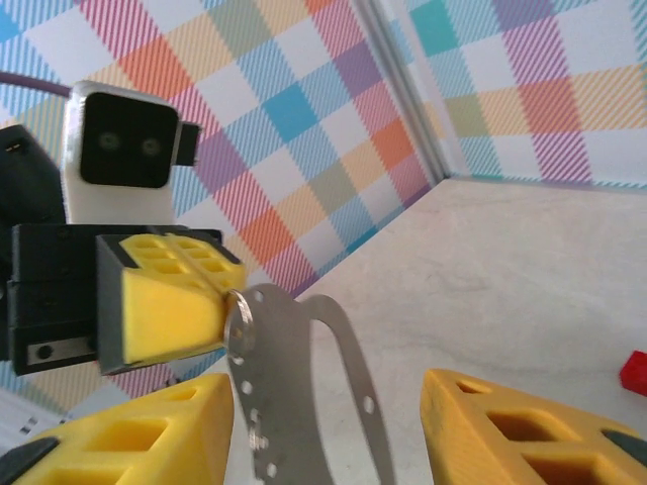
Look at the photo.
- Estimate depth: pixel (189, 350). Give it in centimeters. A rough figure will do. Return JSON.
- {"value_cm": 14}
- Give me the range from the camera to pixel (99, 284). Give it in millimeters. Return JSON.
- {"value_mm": 163}
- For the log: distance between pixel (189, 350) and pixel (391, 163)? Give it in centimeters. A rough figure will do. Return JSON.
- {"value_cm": 81}
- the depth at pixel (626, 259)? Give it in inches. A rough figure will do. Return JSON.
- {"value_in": 18}
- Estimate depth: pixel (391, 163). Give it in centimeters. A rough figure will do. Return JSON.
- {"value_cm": 89}
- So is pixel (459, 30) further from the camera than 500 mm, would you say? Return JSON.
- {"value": true}
